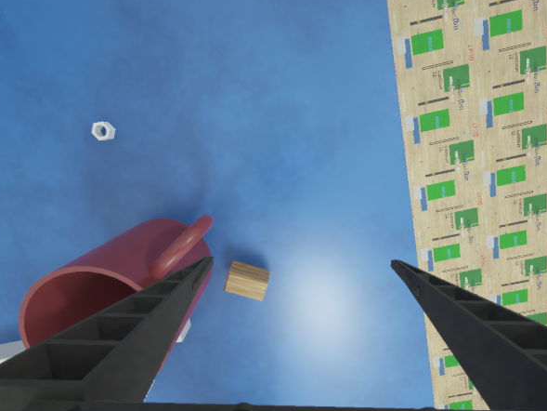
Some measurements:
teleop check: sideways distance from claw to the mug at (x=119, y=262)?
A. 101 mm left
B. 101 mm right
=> A
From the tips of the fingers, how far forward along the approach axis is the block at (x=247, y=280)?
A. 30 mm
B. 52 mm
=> B
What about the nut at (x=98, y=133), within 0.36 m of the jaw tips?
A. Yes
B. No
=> A
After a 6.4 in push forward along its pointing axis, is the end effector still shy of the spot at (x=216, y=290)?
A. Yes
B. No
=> B
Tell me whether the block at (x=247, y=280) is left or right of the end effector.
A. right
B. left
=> B
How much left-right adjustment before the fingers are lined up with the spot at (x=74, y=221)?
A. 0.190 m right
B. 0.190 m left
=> B
